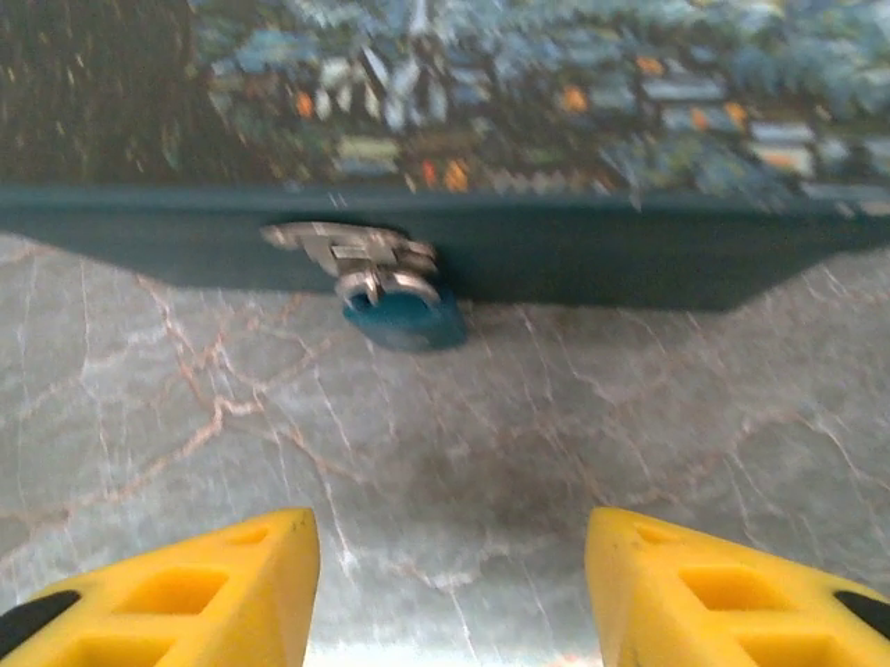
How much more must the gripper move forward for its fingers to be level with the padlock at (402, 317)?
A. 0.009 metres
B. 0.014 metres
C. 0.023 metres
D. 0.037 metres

D

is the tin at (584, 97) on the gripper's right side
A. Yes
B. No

A

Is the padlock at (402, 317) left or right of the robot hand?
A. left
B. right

A

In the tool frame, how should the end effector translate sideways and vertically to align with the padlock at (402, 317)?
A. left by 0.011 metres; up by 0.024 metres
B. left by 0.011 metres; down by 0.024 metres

A

